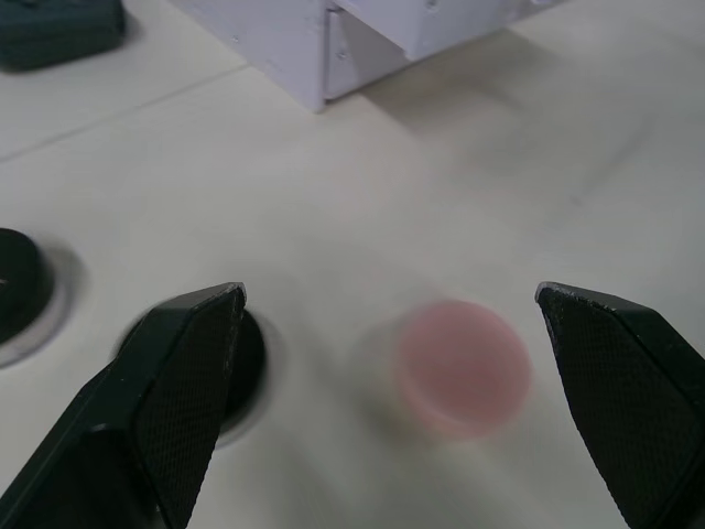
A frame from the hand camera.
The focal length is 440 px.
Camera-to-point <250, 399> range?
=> The camera is 143mm from point <250, 399>.
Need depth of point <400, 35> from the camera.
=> Point <400, 35> sits about 196mm away.
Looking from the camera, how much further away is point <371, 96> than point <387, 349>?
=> Just about 116mm.
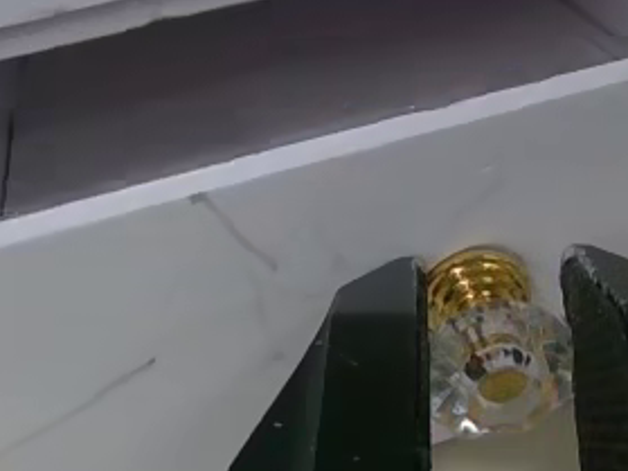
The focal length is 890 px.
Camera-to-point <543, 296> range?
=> The camera is 103mm from point <543, 296>.
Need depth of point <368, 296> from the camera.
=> Point <368, 296> sits about 85mm away.
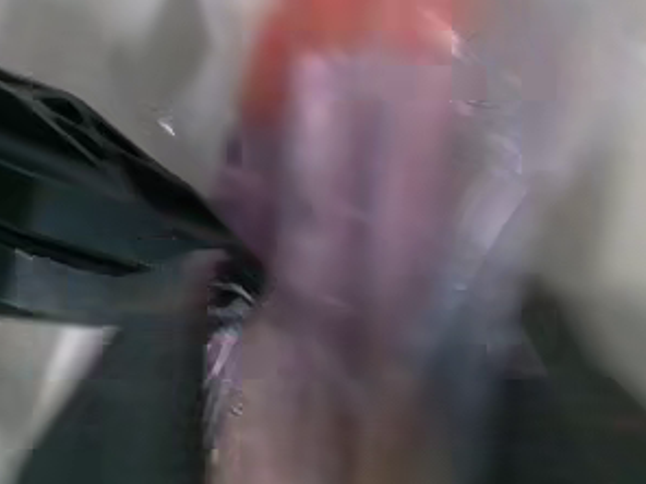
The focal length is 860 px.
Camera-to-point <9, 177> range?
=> The camera is 109mm from point <9, 177>.
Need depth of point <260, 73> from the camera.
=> Point <260, 73> sits about 105mm away.
